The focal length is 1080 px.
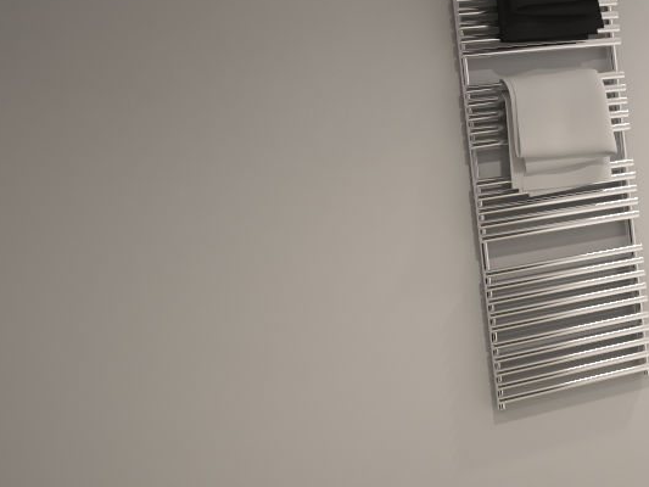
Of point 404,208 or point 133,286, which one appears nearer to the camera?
point 133,286

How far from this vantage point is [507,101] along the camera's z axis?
2657 millimetres

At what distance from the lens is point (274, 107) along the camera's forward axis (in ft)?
8.29

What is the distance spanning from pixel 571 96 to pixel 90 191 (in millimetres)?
1188

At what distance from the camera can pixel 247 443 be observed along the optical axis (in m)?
2.56

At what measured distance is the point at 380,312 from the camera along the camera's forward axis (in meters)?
2.64

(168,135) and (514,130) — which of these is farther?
(514,130)

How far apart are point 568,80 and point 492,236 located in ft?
1.46

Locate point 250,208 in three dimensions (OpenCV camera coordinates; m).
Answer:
(-0.17, -0.08, 2.52)

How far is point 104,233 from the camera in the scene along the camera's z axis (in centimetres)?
243

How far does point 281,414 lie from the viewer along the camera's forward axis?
2.57m

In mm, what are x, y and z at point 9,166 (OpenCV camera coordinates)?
(-661, -166, 2356)

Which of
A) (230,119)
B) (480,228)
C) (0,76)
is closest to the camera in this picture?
(0,76)

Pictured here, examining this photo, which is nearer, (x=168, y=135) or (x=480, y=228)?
(x=168, y=135)

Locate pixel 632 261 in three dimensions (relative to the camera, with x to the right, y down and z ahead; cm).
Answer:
(82, 5, 281)

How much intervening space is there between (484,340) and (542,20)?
0.82 m

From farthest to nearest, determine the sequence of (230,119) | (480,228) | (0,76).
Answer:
(480,228)
(230,119)
(0,76)

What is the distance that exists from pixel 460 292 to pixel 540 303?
210 mm

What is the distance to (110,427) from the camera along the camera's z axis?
8.06 feet

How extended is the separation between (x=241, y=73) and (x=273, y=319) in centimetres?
57

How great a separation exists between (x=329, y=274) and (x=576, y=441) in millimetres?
826

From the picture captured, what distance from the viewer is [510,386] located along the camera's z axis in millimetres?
2713

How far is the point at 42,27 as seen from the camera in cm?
236
